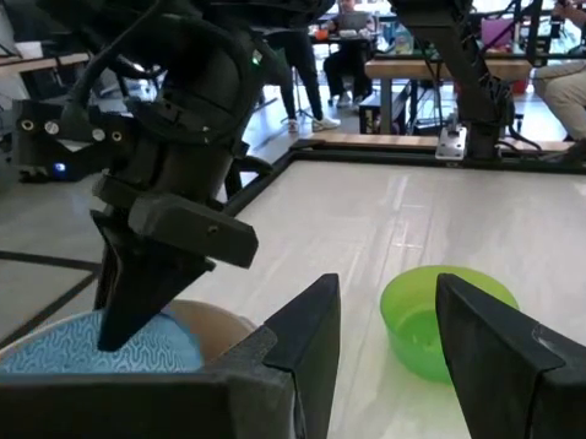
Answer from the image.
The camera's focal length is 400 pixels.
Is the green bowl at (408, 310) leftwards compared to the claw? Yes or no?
No
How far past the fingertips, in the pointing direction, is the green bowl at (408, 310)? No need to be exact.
24 cm.
